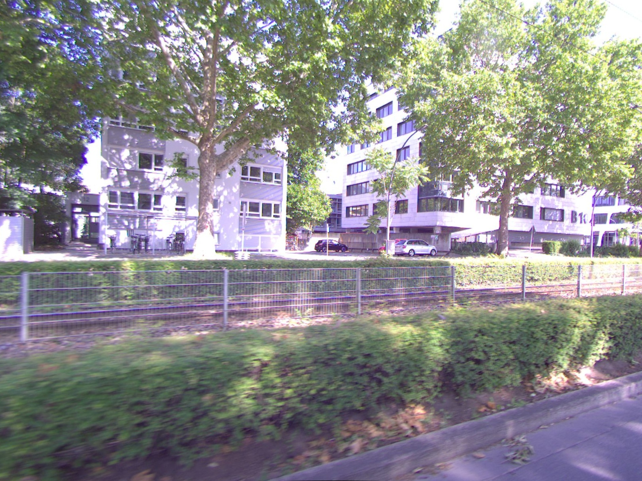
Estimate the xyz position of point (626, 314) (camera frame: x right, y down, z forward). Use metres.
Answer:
(3.62, 0.84, 4.53)

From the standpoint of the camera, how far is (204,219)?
21.2 m

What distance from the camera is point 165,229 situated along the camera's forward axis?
30.6 meters

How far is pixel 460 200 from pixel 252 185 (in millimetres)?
25908

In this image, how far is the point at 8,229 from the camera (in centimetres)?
1991

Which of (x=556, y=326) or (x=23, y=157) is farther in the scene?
(x=23, y=157)

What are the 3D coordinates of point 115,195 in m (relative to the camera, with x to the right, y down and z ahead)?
(-14.79, -3.13, 29.04)

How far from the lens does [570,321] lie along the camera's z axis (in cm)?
403

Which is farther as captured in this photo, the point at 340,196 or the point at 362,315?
the point at 340,196

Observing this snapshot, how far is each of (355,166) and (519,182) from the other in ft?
128

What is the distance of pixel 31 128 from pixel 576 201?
2506 inches

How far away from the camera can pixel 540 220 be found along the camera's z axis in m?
53.2

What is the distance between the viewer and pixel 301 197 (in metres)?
50.3

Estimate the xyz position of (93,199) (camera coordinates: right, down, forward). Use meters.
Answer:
(-18.16, -3.13, 32.29)

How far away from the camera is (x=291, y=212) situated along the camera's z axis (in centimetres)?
4709

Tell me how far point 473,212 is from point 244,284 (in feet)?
141

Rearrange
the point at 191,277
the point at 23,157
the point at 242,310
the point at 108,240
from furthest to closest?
the point at 108,240
the point at 23,157
the point at 191,277
the point at 242,310

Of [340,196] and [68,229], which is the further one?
[340,196]

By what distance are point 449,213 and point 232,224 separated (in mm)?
25645

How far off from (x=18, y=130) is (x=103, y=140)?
9580 mm

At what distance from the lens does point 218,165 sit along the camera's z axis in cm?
2230

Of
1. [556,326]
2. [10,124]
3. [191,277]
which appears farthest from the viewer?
[10,124]

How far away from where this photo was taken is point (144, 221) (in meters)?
26.6
